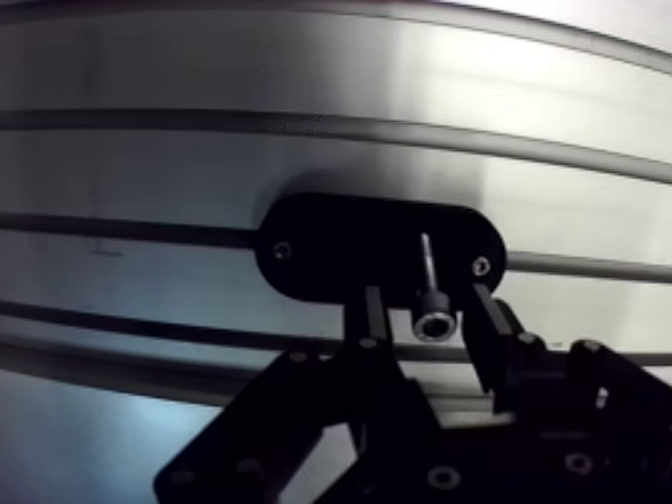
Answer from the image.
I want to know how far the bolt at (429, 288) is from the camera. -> Approximately 180 mm
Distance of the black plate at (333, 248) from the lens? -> Approximately 206 mm
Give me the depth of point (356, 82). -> Approximately 191 mm
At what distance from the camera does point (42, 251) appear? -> Approximately 221 mm
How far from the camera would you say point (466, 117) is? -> Approximately 195 mm
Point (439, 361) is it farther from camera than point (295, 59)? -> Yep
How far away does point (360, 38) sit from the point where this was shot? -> Approximately 185 mm
